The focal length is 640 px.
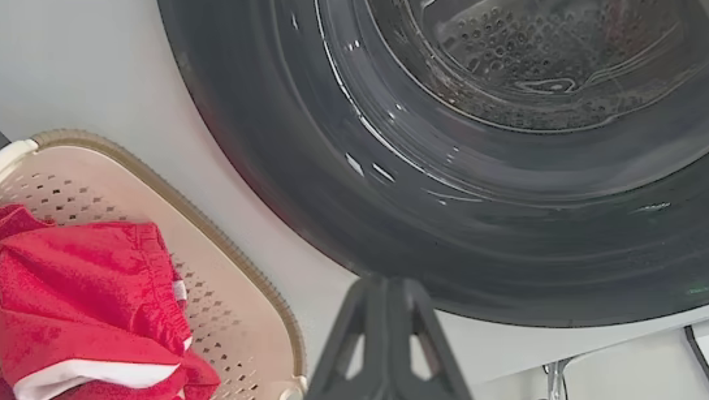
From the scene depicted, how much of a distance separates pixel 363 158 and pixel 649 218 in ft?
0.569

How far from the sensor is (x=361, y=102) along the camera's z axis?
392 millimetres

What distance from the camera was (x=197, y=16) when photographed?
1.146ft

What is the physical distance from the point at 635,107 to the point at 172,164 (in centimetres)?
30.7

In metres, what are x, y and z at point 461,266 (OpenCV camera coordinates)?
(0.068, 0.043, 0.404)

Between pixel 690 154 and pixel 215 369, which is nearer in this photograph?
pixel 690 154

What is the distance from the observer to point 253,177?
1.308 feet

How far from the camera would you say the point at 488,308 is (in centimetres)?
41.3

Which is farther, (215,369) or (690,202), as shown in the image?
(215,369)

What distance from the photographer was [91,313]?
0.376 m

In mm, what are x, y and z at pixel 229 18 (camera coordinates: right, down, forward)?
(-68, -98, 349)

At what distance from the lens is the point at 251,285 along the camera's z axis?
0.483 metres

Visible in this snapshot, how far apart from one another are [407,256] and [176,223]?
0.550 feet

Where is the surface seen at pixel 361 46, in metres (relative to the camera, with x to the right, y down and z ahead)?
(0.005, -0.095, 0.398)

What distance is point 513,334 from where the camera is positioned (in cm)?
47.5

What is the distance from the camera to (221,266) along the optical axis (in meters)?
0.476

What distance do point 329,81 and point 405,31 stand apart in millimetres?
68

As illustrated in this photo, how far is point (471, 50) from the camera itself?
1.329 feet

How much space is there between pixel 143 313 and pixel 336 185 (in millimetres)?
137

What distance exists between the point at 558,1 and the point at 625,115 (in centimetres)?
8.1
